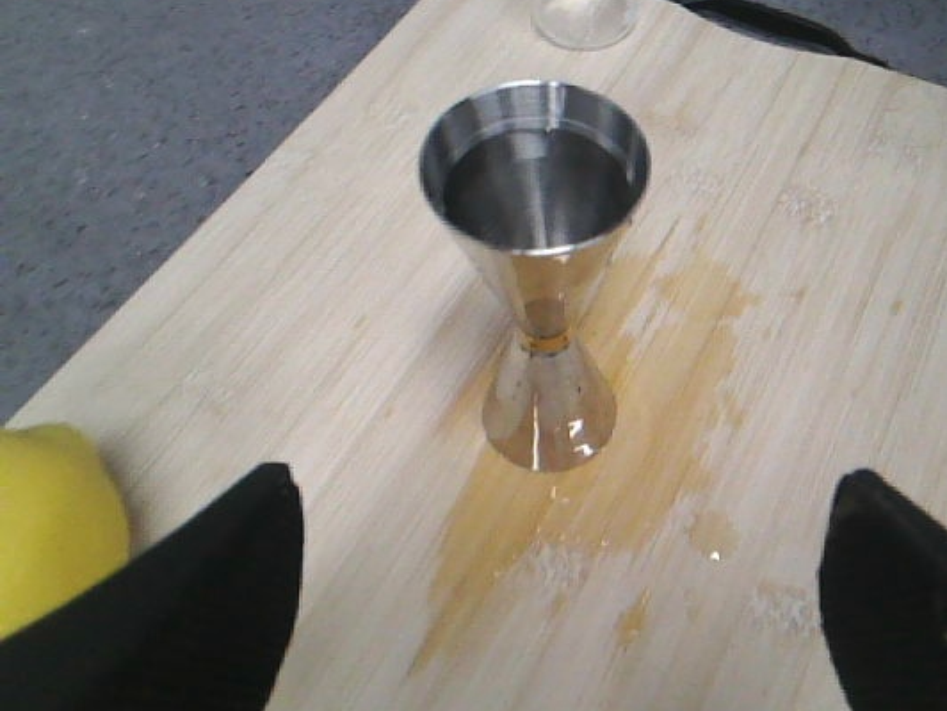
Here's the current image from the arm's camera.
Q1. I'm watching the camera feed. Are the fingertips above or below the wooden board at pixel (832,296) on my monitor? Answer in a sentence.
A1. The fingertips appear below the wooden board at pixel (832,296) in the image.

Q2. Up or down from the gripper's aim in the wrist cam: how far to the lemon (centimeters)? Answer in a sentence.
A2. In the gripper frame, the vertical correction needed to align with the lemon is 5.3 cm down.

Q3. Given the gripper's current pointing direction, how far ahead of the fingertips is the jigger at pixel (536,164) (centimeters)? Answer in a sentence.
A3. The along-axis distance from the fingertips to the jigger works out to 8.8 cm.

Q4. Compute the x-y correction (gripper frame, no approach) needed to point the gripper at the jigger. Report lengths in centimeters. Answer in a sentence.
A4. To aim the arm at the jigger, jog it 0.6 cm left and 2.9 cm up.

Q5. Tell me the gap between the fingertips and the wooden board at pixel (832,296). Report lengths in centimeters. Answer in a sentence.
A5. The wooden board is located 20.1 cm from the end effector's fingertips.

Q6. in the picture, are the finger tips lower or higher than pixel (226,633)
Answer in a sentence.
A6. The finger tips are higher in the picture.

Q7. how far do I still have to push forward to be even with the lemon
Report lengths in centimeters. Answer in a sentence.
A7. Depth-wise, along the approach, the lemon lies in front of the fingers by 7.2 cm.

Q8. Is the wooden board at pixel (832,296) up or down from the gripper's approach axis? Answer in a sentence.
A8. In the tool frame, pointing straight at the wooden board at pixel (832,296) requires the gripper to move down.

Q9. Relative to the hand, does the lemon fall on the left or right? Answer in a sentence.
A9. With the gripper as reference, the lemon sits to the left.

